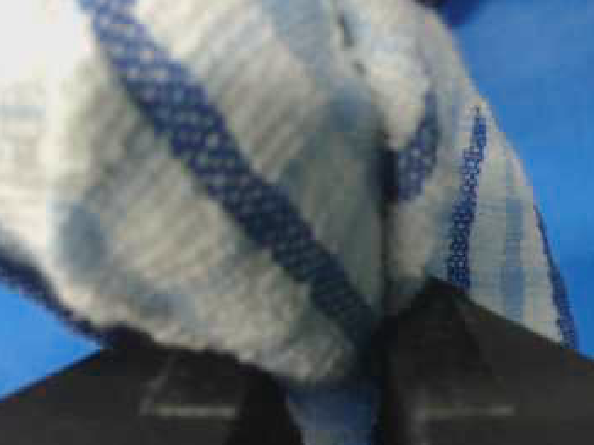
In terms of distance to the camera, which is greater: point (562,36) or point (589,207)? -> point (562,36)
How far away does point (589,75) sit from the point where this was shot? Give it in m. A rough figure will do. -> 0.49 m
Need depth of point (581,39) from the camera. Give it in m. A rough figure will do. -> 0.51 m
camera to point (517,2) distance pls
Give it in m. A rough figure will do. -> 0.53 m
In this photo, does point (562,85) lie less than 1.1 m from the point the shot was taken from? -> yes
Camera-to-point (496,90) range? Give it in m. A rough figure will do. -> 0.49 m
